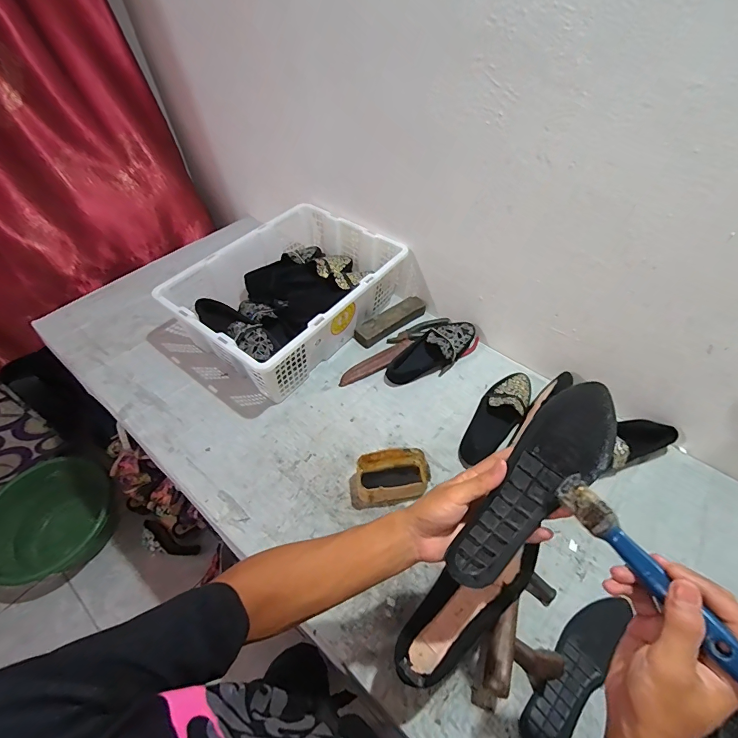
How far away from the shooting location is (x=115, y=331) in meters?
0.990

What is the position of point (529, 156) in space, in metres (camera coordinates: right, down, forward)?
(0.263, -0.350, 0.638)

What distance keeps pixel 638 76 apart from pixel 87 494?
1.973 meters

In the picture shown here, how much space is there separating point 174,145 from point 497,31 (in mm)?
1225

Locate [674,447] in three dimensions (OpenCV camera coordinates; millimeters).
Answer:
(612, 157, 779)

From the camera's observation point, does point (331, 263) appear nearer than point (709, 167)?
No

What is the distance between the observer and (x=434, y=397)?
2.797 ft

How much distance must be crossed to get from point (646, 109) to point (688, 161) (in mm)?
89

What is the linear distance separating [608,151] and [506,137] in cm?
15.7

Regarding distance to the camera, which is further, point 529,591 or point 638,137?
point 529,591

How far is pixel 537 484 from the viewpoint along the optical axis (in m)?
0.367

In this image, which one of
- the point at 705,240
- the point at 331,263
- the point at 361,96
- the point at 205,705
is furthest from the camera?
the point at 361,96

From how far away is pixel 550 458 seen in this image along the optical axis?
1.200ft

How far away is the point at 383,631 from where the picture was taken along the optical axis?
58.6 centimetres

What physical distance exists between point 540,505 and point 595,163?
1.725 feet

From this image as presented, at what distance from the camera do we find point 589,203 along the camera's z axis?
0.626 m

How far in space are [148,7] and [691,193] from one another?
1521 mm

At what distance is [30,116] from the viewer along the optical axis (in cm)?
96.8

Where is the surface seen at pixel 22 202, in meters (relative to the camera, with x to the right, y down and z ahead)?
(-0.913, -0.438, 1.024)

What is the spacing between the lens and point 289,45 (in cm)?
135.1

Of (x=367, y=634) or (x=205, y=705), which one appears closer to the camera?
(x=205, y=705)

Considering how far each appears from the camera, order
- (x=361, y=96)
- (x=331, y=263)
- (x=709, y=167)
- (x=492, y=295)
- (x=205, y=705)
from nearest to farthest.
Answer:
1. (x=205, y=705)
2. (x=709, y=167)
3. (x=492, y=295)
4. (x=331, y=263)
5. (x=361, y=96)

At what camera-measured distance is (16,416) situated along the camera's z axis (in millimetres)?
1249
